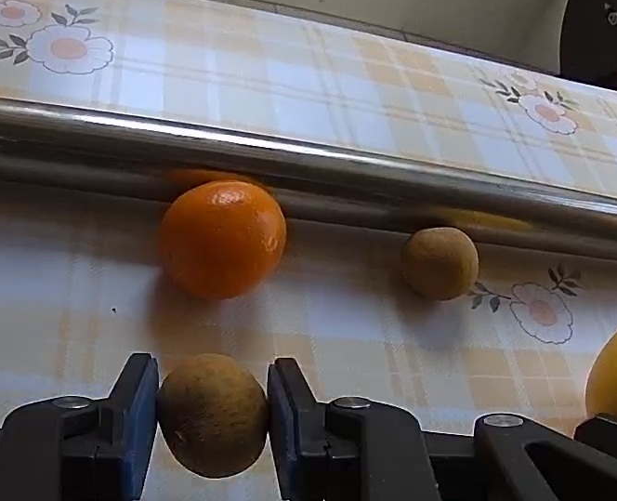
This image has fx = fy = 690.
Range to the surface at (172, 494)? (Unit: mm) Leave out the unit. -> 170
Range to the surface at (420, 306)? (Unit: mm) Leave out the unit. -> 244
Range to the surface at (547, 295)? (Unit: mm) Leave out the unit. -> 273
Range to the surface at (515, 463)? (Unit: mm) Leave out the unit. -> 86
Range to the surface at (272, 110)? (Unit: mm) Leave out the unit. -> 295
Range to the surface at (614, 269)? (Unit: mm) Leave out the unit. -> 300
